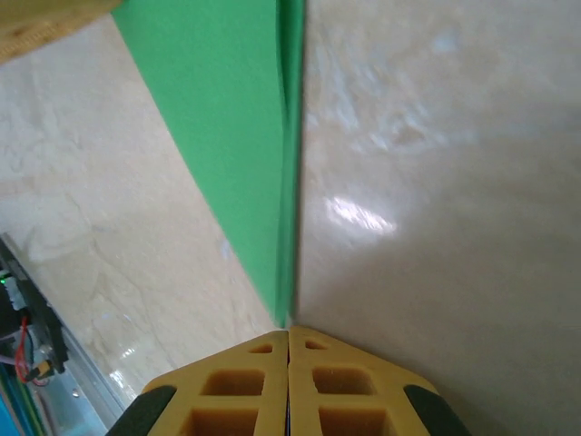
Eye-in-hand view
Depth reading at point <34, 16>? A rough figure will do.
Depth: 3 inches.

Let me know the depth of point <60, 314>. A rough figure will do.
About 12 inches.

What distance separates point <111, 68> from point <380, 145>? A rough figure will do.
Approximately 4 inches.

